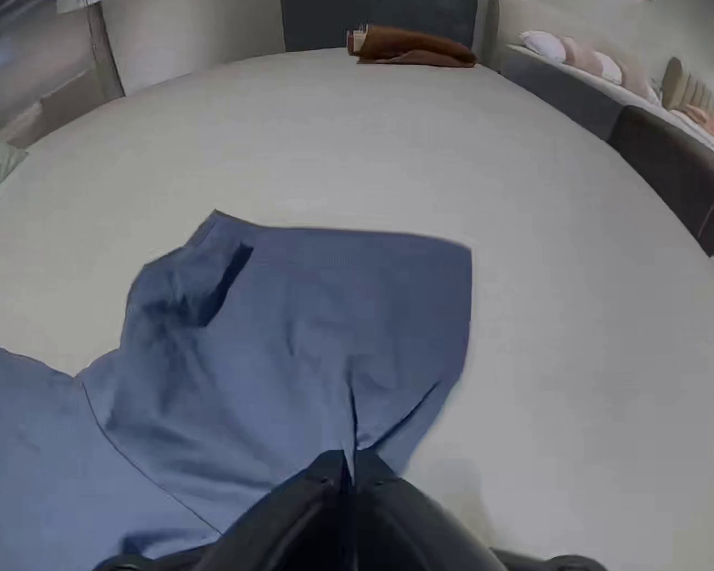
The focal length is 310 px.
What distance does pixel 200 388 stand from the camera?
0.413 feet

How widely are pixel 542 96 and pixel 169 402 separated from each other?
2.234 m

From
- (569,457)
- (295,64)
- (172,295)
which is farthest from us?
(295,64)

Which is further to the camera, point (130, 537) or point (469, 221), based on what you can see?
point (469, 221)

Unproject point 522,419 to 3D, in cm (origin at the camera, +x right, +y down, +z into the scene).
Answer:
(7.7, 6.0, 12.2)

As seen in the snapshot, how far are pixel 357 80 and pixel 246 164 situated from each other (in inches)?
12.95

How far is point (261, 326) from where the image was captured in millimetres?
144

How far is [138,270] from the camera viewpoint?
0.184 metres

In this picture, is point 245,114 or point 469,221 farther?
point 245,114

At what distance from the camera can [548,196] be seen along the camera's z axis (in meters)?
0.240

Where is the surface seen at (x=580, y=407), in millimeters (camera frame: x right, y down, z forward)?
(114, 58, 123)

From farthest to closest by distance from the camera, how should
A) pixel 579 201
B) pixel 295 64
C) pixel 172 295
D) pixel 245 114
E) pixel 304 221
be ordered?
1. pixel 295 64
2. pixel 245 114
3. pixel 579 201
4. pixel 304 221
5. pixel 172 295

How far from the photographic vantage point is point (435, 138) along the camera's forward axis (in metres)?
0.300

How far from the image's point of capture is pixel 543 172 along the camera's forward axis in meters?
0.270

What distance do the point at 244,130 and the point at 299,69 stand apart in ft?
1.190

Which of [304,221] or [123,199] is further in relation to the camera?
[123,199]

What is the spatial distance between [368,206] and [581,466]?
204 mm

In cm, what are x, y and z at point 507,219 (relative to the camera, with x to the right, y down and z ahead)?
(11.1, -5.1, 21.4)

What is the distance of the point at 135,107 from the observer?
55.9 centimetres

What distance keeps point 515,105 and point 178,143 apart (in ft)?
1.645

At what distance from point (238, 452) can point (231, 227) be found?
14.0 cm

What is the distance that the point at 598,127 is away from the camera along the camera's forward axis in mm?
1117

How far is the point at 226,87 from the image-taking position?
514 mm
